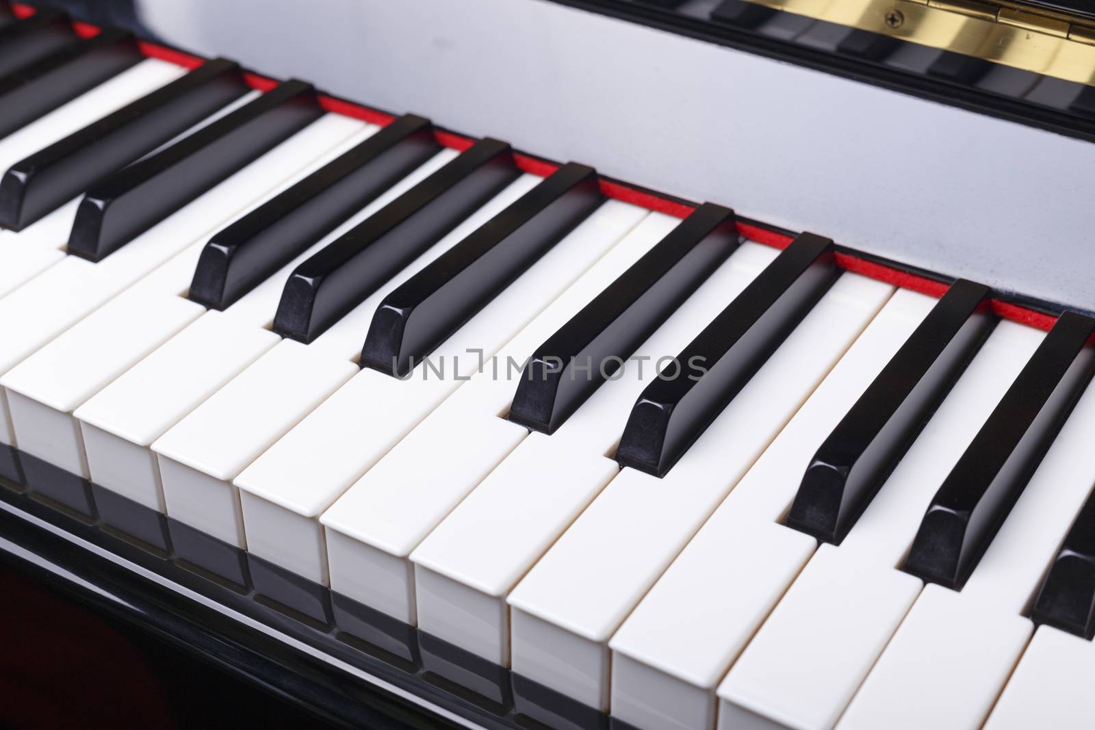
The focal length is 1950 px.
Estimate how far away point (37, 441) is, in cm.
46.3
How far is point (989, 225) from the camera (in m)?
0.466
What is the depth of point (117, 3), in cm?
58.8
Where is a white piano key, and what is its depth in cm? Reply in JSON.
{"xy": [545, 486], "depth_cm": 42.2}
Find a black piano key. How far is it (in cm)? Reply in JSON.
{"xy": [890, 414], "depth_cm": 42.7}
